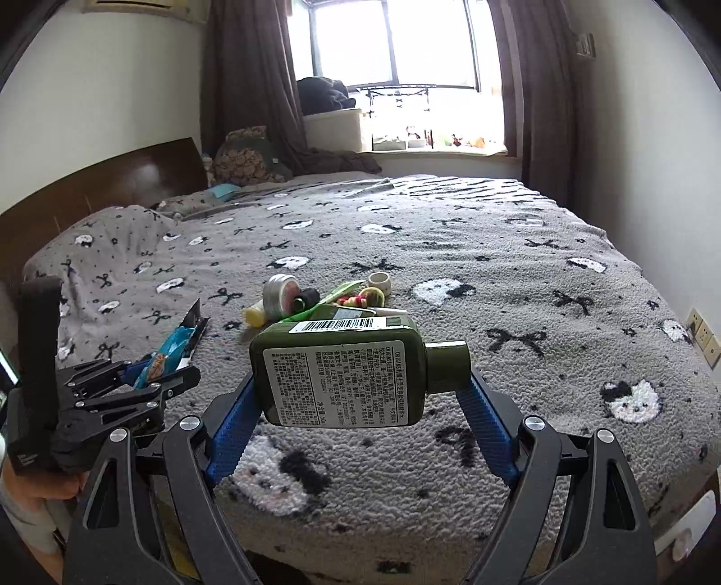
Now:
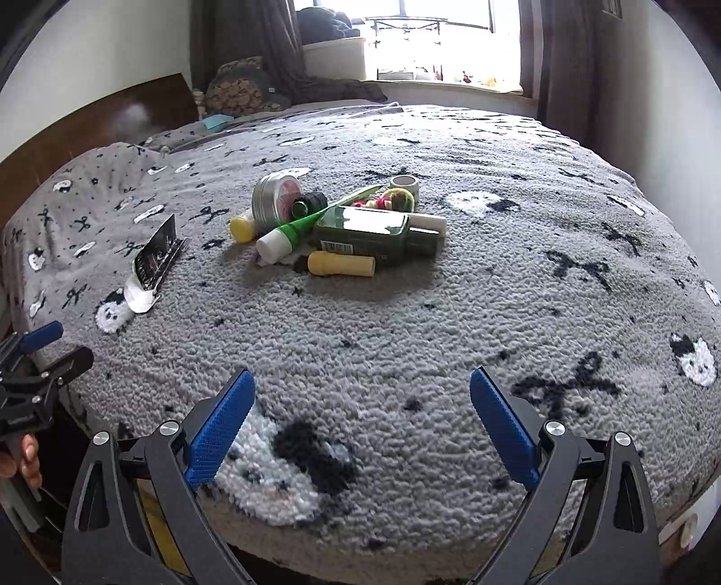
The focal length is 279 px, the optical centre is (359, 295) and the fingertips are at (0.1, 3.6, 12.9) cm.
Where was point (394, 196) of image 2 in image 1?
[368, 295]
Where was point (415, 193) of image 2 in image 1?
[387, 289]
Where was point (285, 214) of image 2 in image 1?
[287, 308]
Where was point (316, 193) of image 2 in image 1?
[311, 289]
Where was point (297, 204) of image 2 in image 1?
[296, 300]
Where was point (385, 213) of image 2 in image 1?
[360, 312]
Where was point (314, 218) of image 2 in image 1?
[308, 314]
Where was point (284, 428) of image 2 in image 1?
[287, 455]
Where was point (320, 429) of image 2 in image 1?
[309, 455]
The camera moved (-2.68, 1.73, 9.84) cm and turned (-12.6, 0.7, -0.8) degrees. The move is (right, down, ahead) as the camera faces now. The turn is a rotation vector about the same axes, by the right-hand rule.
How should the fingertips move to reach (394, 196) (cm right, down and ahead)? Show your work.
Match in image 1: (368, 295)
Lens distortion: too large to triangulate
Depth by eye ≈ 26.5 cm
Right of the camera ≈ 3.5 cm
Down from the camera ≈ -9.9 cm
From the fingertips = (right, down, depth) - fingertips = (3.5, -9.9, 26.5) - (0.1, 3.6, 12.9) = (3.4, -13.5, 13.6) cm
If I closed now, would that point be between the fingertips? no
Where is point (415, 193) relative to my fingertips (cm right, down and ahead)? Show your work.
Match in image 1: (387, 289)
Lens distortion: too large to triangulate
Depth by eye ≈ 30.0 cm
Right of the camera ≈ 6.4 cm
Down from the camera ≈ -11.7 cm
From the fingertips = (right, down, depth) - fingertips = (6.4, -11.7, 30.0) - (0.1, 3.6, 12.9) = (6.3, -15.3, 17.1) cm
If I closed now, would that point be between the fingertips? no
